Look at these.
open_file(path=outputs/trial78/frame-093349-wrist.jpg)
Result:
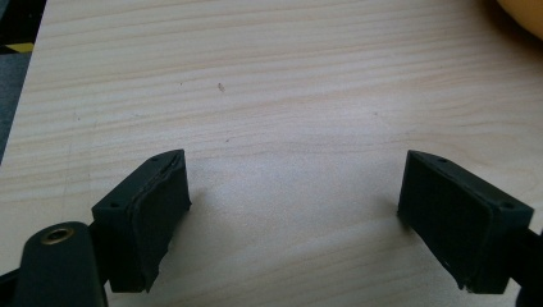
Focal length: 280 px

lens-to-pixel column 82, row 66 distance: 5.4 inches.
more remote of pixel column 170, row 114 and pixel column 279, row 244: Pixel column 170, row 114.
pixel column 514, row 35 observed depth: 5.8 inches.
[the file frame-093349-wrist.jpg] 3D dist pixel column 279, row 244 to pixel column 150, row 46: 4.7 inches.
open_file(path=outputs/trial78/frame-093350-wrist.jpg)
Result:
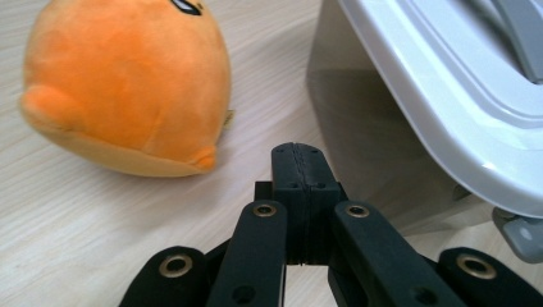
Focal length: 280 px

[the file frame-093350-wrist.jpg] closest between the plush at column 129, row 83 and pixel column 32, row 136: The plush at column 129, row 83.
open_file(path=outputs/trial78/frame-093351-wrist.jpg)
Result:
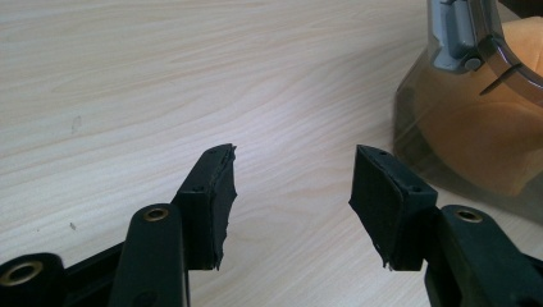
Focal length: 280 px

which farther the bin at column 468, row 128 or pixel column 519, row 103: The bin at column 468, row 128.
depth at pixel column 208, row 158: 3.7 inches.
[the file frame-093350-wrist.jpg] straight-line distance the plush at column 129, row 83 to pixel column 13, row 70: 7.7 inches.
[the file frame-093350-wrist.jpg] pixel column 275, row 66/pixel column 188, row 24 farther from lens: Pixel column 275, row 66.
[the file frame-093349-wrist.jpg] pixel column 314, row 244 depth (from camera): 3.8 inches.
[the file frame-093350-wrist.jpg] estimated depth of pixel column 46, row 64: 5.5 inches.
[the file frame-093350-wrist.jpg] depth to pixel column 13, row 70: 10.1 inches.
